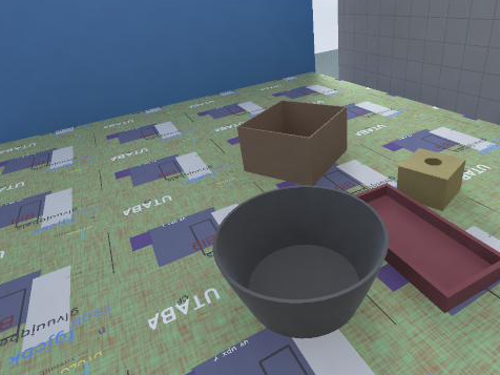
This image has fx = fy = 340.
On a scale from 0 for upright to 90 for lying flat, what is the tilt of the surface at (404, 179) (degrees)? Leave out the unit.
0

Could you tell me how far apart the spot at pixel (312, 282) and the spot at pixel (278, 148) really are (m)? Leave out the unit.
0.227

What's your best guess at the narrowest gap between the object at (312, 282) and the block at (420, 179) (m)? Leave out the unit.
0.128

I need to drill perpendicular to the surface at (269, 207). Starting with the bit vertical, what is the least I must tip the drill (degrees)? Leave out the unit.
74

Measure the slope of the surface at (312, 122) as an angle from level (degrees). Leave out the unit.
90

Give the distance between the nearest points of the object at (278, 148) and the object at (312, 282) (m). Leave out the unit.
0.111

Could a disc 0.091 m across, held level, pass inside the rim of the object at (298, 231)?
yes

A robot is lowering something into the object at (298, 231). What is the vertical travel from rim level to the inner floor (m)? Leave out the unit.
0.068

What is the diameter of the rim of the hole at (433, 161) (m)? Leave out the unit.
0.022

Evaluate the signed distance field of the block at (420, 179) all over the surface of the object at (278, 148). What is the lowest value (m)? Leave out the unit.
0.119

